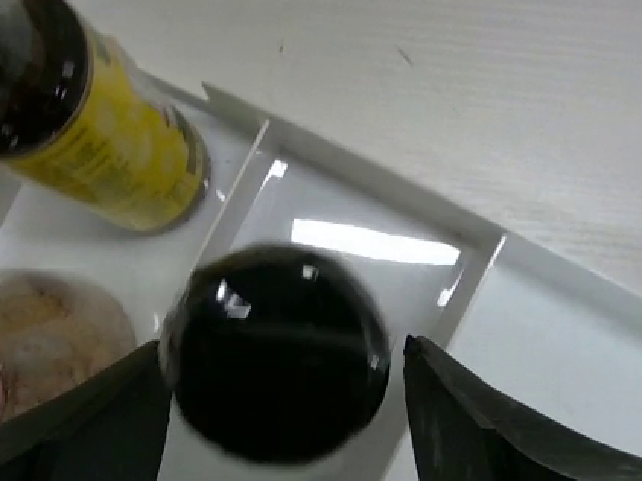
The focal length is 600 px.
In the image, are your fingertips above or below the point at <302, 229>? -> below
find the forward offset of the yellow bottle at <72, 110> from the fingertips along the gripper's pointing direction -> 1.7 cm
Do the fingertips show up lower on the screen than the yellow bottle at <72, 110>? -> yes
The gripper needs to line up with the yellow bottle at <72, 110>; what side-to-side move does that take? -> left by 4.0 cm
